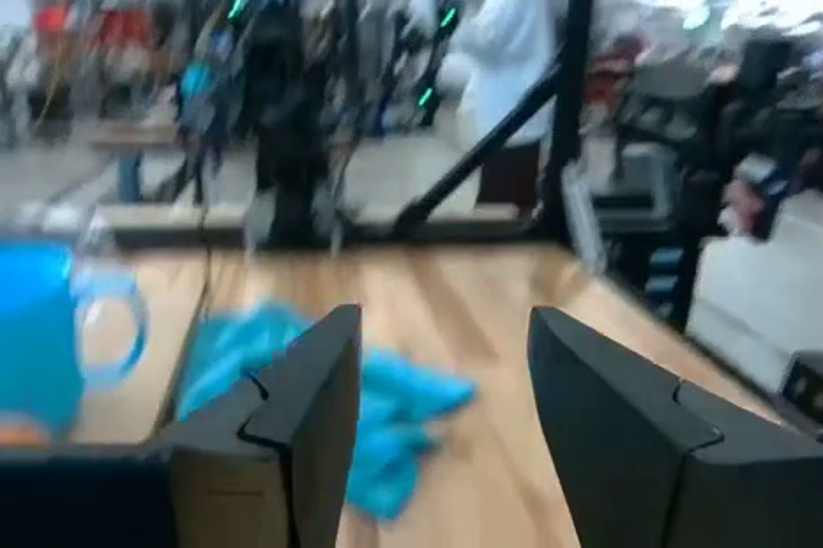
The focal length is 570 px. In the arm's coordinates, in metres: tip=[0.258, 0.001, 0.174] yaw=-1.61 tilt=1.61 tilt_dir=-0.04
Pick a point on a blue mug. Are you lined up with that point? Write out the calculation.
Blue mug: pixel (23, 372)
Spot straight below the gripper: below the picture
Error right in the picture ≈ -0.197 m
Error up in the picture ≈ 0.151 m
Picture right, in the arm's axes = (cos(yaw), sin(yaw)) = (cos(-1.61), sin(-1.61)) = (-0.039, -0.999)
Picture up, in the arm's axes = (-sin(yaw), cos(yaw)) = (0.999, -0.039)
Move = error right · picture right + error up · picture up = -0.197 · (-0.039, -0.999) + 0.151 · (0.999, -0.039) = (0.159, 0.191) m
Target = tip + move = (0.258, 0.001) + (0.159, 0.191) = (0.417, 0.192) m
Distance to move = √(0.159² + 0.191²) = 0.249 m
Lined up (within 0.02 m)? 0.249 ≥ 0.02, so no
